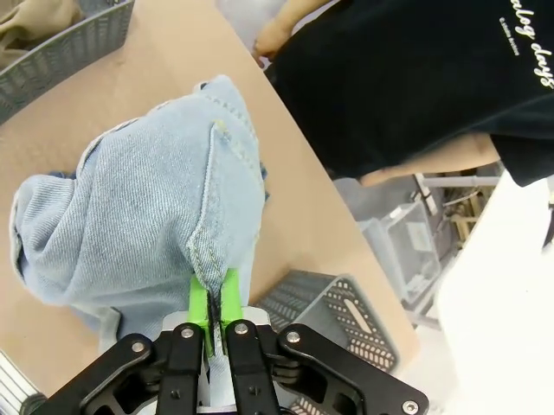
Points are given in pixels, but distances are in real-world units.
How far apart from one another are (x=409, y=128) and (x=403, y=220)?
1.305 meters

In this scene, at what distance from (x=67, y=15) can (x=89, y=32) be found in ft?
0.221

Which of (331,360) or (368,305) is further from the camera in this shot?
(368,305)

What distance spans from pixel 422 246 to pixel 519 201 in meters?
0.792

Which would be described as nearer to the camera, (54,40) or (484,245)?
(54,40)

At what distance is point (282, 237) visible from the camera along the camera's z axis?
499 millimetres

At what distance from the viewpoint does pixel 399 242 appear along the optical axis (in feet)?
5.318

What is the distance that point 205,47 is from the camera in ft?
1.434

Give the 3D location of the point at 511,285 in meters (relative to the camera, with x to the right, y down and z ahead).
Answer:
(0.868, 0.269, 0.905)

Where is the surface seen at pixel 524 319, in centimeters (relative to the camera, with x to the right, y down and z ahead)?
(130.2, 56.1, 120.2)

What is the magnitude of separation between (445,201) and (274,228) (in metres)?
1.825

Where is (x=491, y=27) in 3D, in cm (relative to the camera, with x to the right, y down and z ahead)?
(26.2, -22.9, 26.6)

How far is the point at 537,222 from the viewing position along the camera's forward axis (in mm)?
1036

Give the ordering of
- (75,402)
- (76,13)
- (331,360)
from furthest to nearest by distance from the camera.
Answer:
(76,13), (331,360), (75,402)

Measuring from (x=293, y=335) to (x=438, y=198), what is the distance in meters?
2.056

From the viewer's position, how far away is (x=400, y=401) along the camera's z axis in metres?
0.069

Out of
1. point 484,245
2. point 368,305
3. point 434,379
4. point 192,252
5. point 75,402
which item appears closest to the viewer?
point 75,402

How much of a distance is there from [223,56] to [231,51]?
0.017m

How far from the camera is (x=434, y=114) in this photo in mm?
392

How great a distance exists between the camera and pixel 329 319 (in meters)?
0.534

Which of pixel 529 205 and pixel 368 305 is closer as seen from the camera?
pixel 368 305

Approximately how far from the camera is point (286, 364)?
9.4 cm

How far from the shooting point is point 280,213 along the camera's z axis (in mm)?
497
